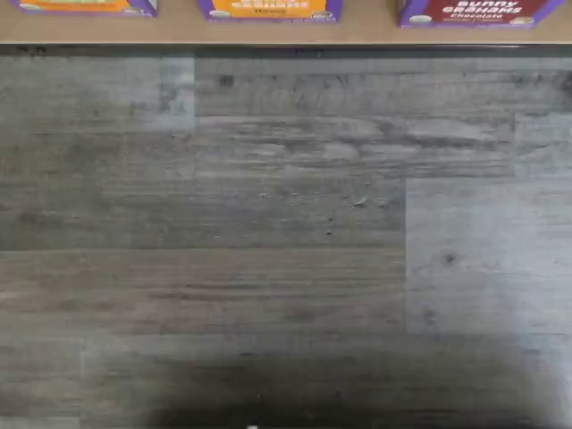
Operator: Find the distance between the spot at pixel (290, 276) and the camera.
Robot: Approx. 64 centimetres
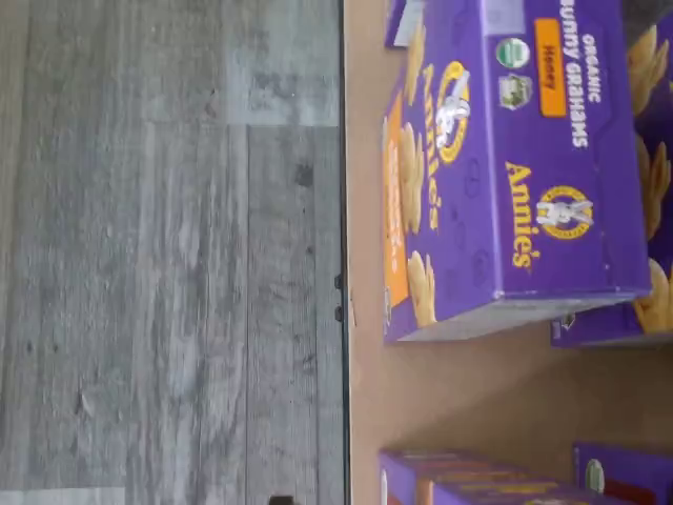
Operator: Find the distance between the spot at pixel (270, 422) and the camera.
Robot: Approx. 42 centimetres
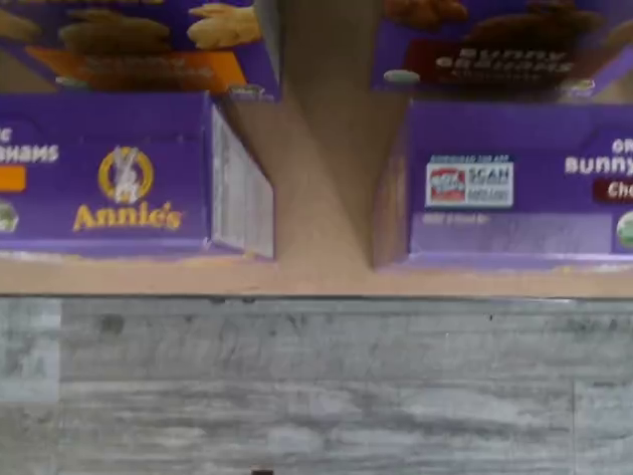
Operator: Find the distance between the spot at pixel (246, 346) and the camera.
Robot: Approx. 44 centimetres
